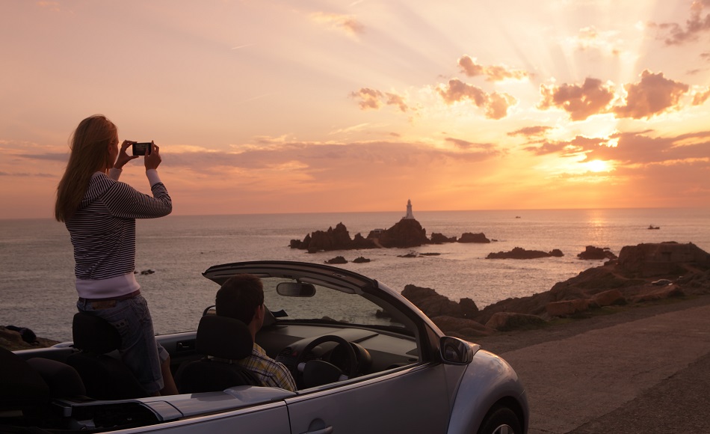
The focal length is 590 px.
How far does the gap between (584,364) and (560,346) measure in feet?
4.88

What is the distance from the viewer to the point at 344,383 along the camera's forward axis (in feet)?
9.50

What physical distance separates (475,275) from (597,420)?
62120mm

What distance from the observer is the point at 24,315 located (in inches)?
1849

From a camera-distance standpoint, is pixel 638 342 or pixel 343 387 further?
pixel 638 342

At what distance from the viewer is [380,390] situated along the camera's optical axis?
3.02 metres

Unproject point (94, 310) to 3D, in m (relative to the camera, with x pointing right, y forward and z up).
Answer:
(-1.35, 3.05, -0.48)

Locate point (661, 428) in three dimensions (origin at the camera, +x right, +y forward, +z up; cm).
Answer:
(290, 554, -200)

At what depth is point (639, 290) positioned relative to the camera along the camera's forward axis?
75.2 feet

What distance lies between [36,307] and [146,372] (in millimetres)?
55662

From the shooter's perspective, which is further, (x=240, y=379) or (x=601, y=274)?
(x=601, y=274)

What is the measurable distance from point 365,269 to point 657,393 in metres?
63.2

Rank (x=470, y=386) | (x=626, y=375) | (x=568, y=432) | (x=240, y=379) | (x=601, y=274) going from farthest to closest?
(x=601, y=274) → (x=626, y=375) → (x=568, y=432) → (x=470, y=386) → (x=240, y=379)

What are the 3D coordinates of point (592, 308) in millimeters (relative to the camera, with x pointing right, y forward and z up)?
(6053, 14953, -2335)

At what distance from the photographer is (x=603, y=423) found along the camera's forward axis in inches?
225

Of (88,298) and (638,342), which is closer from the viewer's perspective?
(88,298)

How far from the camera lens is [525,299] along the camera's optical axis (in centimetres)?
3031

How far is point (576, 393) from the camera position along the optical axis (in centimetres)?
685

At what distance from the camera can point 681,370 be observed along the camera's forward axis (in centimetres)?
790

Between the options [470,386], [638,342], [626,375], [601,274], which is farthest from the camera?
[601,274]

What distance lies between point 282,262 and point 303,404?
1.20 meters

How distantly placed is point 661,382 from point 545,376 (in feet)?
4.50

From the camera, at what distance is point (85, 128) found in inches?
124
